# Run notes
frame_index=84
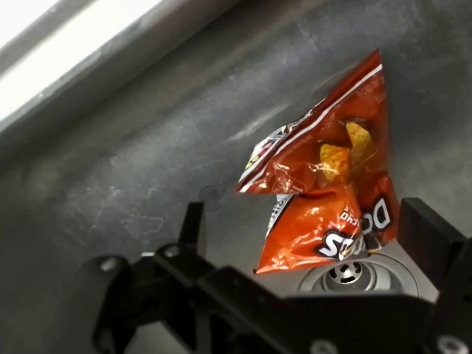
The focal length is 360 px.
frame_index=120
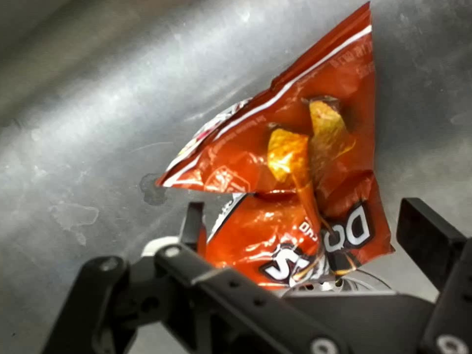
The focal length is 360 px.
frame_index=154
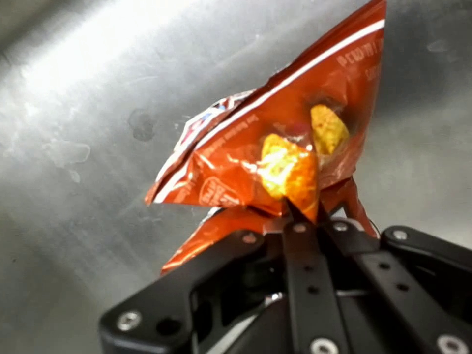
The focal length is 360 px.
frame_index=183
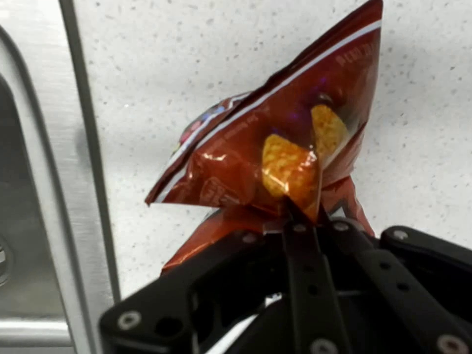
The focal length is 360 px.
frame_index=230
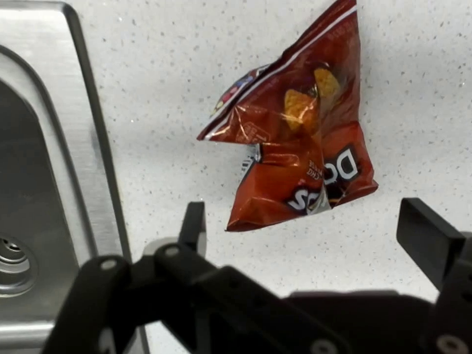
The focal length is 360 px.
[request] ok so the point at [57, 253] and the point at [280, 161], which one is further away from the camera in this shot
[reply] the point at [57, 253]
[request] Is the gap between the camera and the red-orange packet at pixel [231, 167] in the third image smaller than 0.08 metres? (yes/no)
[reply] no
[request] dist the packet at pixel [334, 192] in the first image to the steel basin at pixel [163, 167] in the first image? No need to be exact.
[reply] 0.14 metres
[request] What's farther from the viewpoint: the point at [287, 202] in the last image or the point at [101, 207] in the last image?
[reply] the point at [101, 207] in the last image
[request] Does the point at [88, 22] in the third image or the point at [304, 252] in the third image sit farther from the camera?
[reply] the point at [88, 22] in the third image
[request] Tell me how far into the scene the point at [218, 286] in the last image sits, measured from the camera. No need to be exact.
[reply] 0.09 metres
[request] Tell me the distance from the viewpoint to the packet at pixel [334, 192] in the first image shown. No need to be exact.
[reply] 0.23 metres
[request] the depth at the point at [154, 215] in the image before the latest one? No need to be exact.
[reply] 0.27 metres
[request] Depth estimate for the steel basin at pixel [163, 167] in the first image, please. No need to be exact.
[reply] 0.29 metres
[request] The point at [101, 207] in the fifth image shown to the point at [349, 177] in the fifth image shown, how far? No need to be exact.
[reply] 0.20 metres
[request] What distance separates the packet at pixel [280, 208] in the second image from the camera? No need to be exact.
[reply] 0.19 metres
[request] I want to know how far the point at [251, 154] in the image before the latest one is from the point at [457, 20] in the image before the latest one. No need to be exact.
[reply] 0.17 metres
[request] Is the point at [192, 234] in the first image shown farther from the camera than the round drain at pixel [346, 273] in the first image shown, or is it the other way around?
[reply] the round drain at pixel [346, 273] in the first image shown
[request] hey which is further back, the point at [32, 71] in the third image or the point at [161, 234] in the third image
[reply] the point at [161, 234] in the third image
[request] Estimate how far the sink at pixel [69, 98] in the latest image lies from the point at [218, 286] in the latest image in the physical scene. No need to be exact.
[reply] 0.22 metres
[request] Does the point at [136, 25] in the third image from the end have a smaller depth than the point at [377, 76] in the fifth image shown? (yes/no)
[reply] yes
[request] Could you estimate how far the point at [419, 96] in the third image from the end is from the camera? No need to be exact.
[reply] 0.23 metres
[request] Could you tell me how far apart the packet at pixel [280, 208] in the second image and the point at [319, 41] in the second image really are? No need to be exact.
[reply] 0.09 metres
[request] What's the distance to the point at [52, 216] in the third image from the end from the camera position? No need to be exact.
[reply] 0.29 metres
